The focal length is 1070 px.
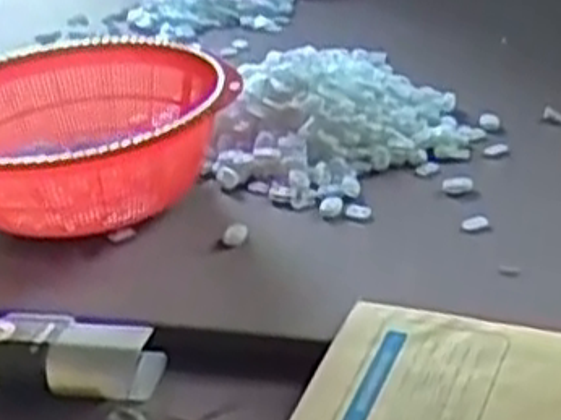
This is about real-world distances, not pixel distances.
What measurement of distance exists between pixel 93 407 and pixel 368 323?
17.2 cm

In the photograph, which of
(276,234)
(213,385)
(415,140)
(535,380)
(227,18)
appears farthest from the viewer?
(227,18)

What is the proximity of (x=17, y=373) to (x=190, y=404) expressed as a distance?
0.360 feet

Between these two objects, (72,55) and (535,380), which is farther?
(72,55)

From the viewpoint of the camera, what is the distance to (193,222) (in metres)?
0.834

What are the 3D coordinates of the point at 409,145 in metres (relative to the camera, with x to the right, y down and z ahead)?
(0.107, -0.054, 0.887)

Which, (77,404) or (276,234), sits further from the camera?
(276,234)

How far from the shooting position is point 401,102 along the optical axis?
3.103ft

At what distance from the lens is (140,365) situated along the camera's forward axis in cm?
65.7

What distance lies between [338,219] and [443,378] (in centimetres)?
22.6

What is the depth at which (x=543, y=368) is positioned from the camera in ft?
1.960

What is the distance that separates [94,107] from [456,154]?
1.067 feet

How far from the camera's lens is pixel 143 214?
2.703 feet

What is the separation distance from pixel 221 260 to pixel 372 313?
0.160 m

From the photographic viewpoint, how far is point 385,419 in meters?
0.582

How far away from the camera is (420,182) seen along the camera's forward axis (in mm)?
846

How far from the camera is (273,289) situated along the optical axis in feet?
2.464

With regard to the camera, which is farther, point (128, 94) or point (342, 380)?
point (128, 94)

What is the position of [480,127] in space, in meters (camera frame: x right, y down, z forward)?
(0.173, -0.072, 0.920)

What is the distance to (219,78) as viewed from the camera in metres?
0.869

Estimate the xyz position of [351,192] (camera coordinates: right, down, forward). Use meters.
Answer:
(0.055, -0.014, 0.829)

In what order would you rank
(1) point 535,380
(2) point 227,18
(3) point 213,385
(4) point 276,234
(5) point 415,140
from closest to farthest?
(1) point 535,380 → (3) point 213,385 → (4) point 276,234 → (5) point 415,140 → (2) point 227,18

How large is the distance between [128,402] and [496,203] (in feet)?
1.495
